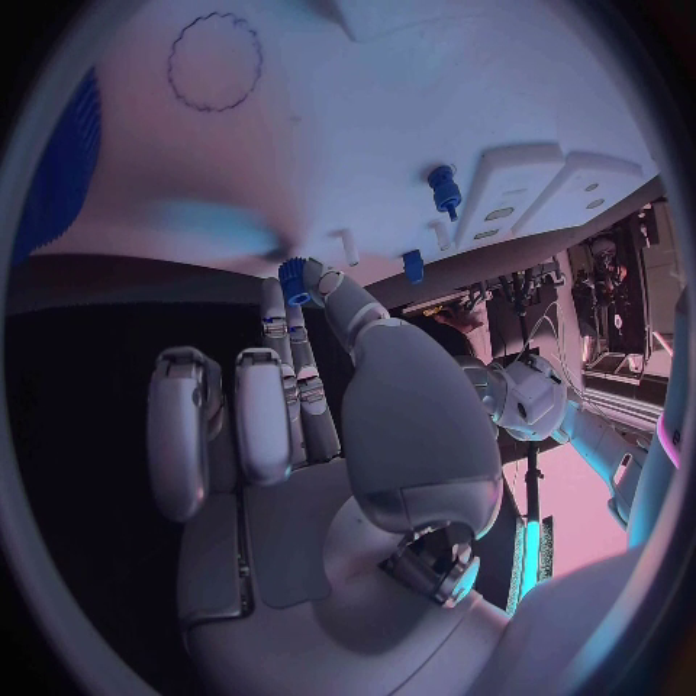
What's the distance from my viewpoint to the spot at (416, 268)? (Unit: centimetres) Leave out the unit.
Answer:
17.7
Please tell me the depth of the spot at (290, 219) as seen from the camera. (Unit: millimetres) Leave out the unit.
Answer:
91
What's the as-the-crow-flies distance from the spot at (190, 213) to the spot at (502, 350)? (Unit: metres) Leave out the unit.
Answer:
1.569
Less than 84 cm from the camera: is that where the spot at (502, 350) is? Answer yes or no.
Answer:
No
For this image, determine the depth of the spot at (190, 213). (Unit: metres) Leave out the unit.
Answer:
0.060
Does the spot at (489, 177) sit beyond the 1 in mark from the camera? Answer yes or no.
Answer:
Yes
